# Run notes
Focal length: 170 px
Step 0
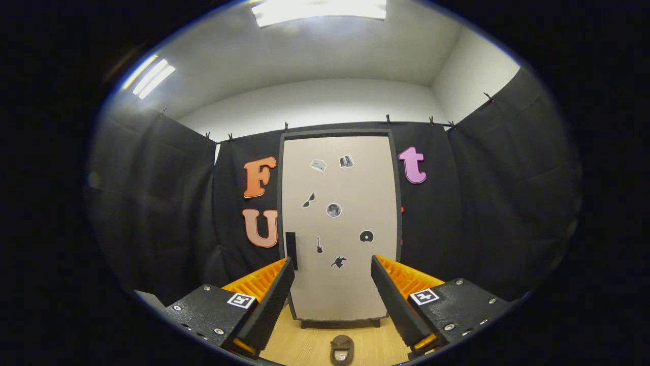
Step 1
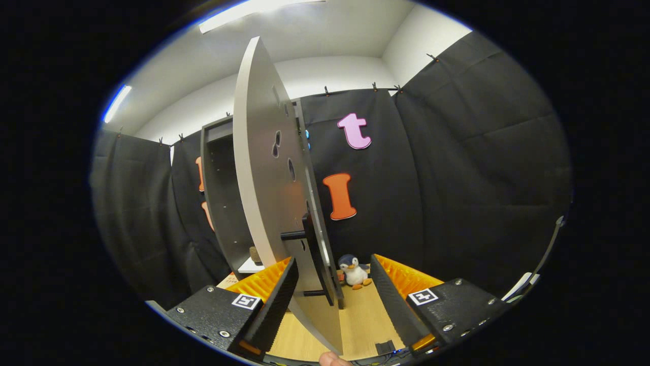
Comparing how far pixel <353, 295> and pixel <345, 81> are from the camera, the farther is pixel <345, 81>.
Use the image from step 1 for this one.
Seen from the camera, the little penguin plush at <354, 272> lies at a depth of 0.68 m.
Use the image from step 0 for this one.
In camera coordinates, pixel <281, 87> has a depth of 1.52 m.
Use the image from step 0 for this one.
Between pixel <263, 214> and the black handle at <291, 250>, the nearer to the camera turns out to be the black handle at <291, 250>.
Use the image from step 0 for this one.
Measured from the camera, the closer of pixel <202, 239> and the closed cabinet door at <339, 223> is the closed cabinet door at <339, 223>.
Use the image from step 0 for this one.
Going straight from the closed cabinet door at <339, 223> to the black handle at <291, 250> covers 0.17 m.
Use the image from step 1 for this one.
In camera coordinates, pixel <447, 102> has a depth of 0.64 m.
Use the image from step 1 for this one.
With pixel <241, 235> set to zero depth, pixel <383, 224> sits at 0.41 m.
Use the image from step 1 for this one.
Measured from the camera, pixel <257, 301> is 0.06 m away.
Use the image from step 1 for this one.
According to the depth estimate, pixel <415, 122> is 0.93 m from the camera.
